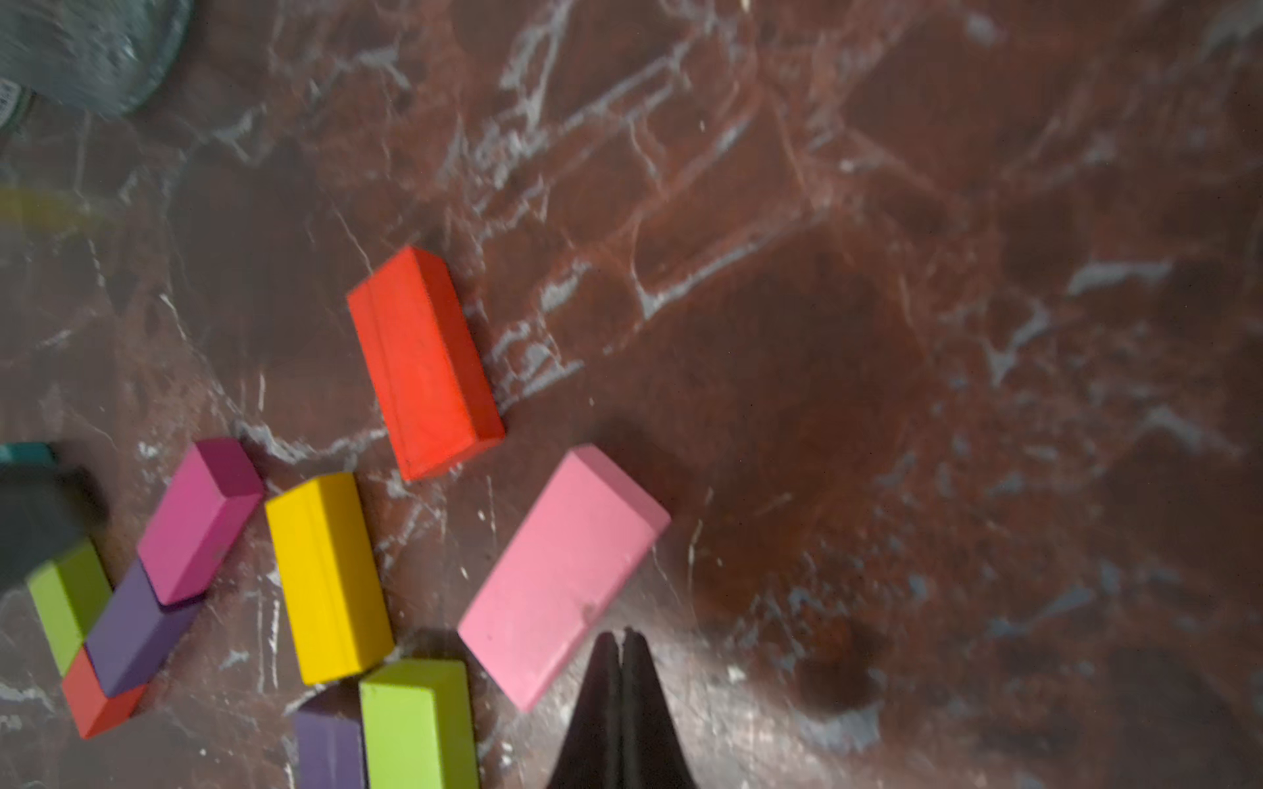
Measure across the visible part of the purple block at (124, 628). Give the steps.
True span ~ 3.3 cm
Edges: (101, 614), (167, 654)
Span in pixels = sqrt((167 - 101)**2 + (654 - 614)**2) = 77 px
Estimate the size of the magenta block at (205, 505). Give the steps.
True span ~ 6.5 cm
Edges: (154, 590), (241, 448)
Span in pixels = sqrt((241 - 154)**2 + (590 - 448)**2) = 167 px
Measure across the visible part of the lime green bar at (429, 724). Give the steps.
True span ~ 3.3 cm
Edges: (364, 731), (471, 721)
Span in pixels = sqrt((471 - 364)**2 + (731 - 721)**2) = 107 px
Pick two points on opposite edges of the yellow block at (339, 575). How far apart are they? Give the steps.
True span ~ 3.2 cm
Edges: (283, 588), (375, 567)
Span in pixels = sqrt((375 - 283)**2 + (588 - 567)**2) = 94 px
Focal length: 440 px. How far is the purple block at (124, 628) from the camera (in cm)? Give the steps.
Depth = focal length * true span / span in pixels = 440 * 3.3 / 77 = 18.9 cm
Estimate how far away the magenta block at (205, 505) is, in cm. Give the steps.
Depth = focal length * true span / span in pixels = 440 * 6.5 / 167 = 17.1 cm
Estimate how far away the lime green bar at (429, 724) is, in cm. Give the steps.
Depth = focal length * true span / span in pixels = 440 * 3.3 / 107 = 13.6 cm
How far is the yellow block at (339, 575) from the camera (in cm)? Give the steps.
Depth = focal length * true span / span in pixels = 440 * 3.2 / 94 = 15.0 cm
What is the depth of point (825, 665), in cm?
10.3
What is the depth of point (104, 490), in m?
0.225
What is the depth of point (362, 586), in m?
0.148
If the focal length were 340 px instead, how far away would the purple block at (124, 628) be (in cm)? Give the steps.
Depth = focal length * true span / span in pixels = 340 * 3.3 / 77 = 14.6 cm
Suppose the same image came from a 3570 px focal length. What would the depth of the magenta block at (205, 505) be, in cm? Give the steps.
Depth = focal length * true span / span in pixels = 3570 * 6.5 / 167 = 139.0 cm
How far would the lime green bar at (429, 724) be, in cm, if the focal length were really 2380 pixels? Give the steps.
Depth = focal length * true span / span in pixels = 2380 * 3.3 / 107 = 73.4 cm
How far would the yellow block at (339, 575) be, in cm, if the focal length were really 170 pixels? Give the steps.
Depth = focal length * true span / span in pixels = 170 * 3.2 / 94 = 5.8 cm
